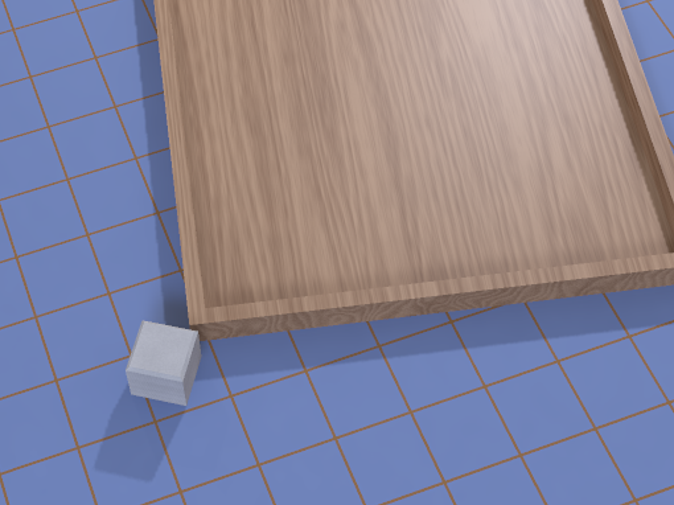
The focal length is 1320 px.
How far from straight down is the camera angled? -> Approx. 33°.
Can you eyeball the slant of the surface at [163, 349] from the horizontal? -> Approx. 0°.
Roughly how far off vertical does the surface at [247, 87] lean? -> Approx. 90°.
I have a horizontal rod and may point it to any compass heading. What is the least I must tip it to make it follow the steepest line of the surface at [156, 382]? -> Approx. 89°.
